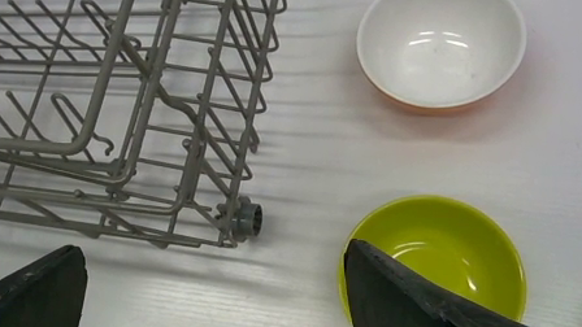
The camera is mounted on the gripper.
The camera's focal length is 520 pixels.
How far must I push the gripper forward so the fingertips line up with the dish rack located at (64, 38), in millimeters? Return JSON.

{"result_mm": 370}

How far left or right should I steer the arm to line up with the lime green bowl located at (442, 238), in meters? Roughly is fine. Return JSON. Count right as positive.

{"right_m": 0.15}

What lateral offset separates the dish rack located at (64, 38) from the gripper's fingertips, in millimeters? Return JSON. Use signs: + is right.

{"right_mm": -163}

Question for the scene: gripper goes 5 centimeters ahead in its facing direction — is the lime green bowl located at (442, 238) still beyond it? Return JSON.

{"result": true}

